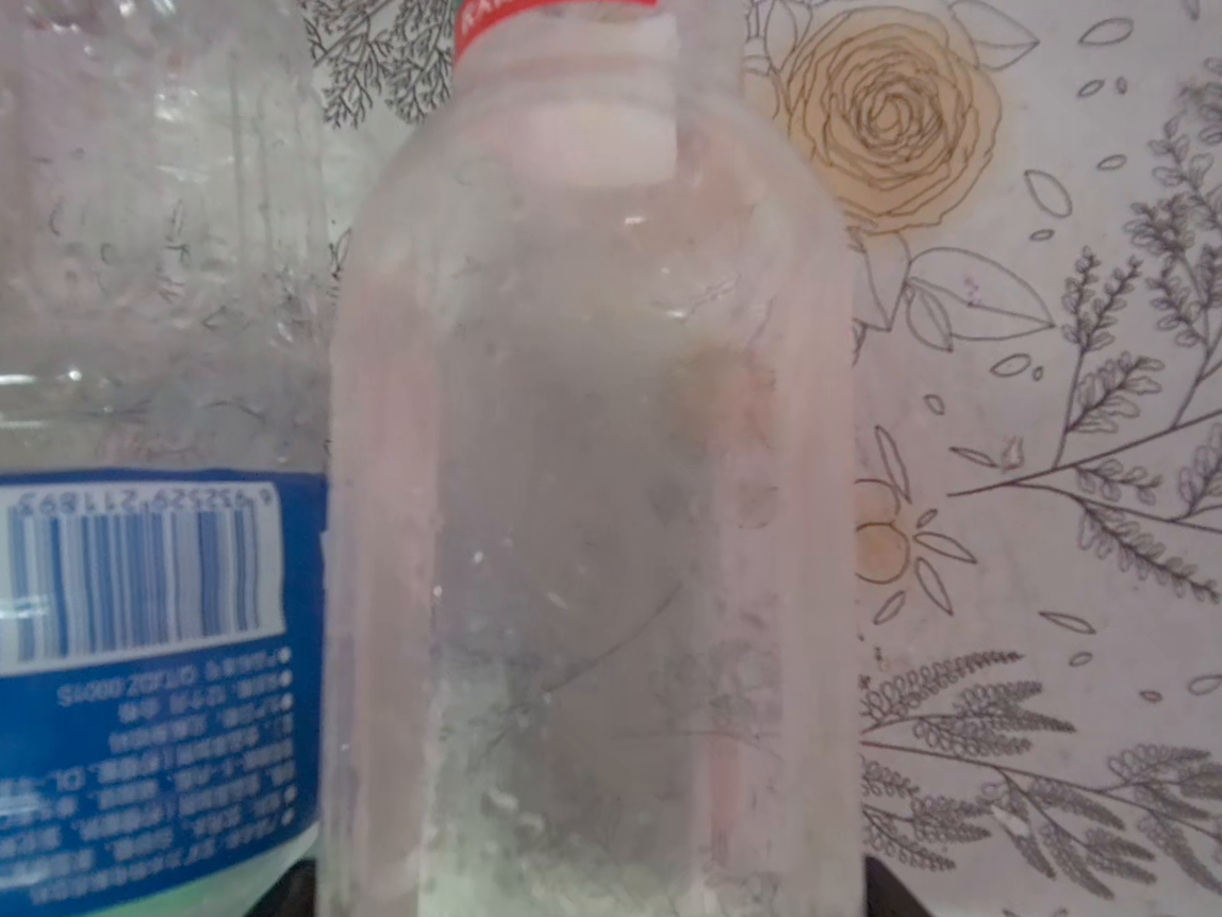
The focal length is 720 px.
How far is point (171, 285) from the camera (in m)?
0.09
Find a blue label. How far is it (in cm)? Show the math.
Position in the image: (62, 665)
Opposite edges: (58, 473), (80, 912)
Size in the image = √((80 − 58)² + (912 − 473)²) = 440 px
Physical size ≈ 4.4 cm
Depth = focal length × physical size / size in the image = 720 × 4.4 / 440 = 7.2 cm
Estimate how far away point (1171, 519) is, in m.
0.12
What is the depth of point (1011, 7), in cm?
12.6
